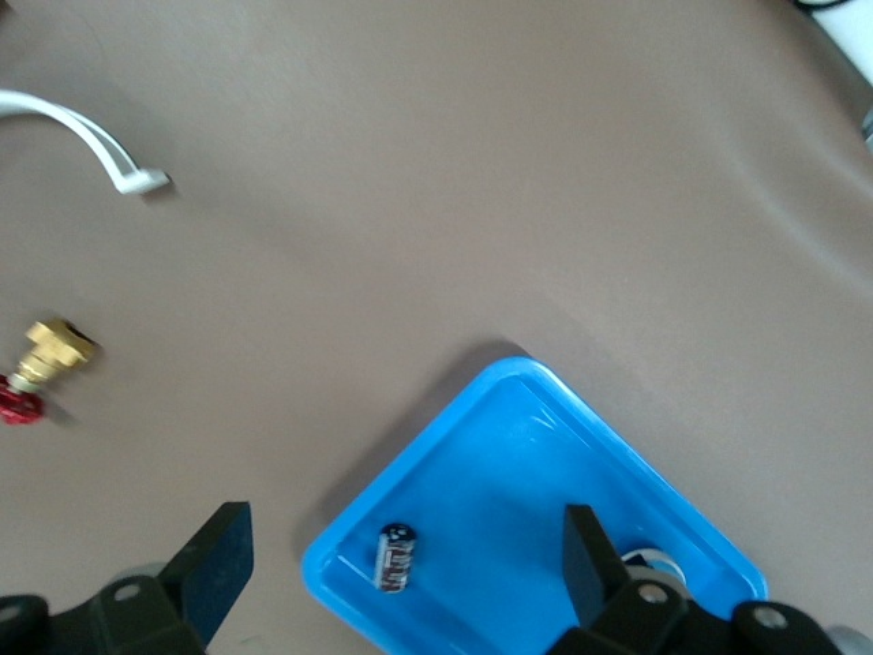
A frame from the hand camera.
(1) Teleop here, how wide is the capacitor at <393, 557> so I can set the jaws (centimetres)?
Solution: 2.7 centimetres
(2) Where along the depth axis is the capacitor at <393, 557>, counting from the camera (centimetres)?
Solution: 41.9 centimetres
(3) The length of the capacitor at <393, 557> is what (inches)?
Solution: 2.1 inches
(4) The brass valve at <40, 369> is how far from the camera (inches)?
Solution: 14.9 inches
